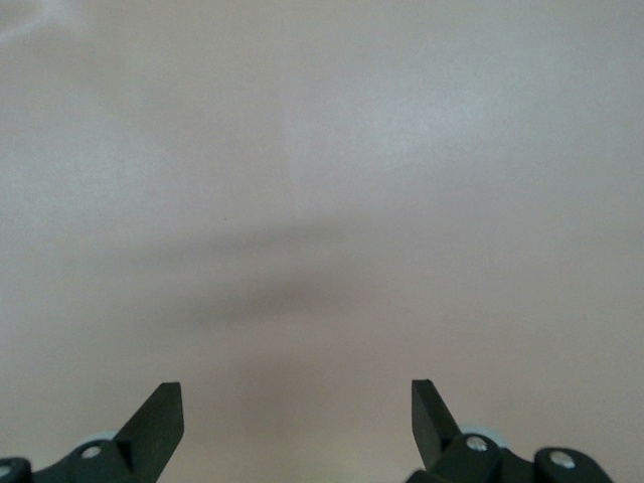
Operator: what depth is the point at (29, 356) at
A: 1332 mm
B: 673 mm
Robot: B
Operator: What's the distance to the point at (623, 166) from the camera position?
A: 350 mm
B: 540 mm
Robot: B
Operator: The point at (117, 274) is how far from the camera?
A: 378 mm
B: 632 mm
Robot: B
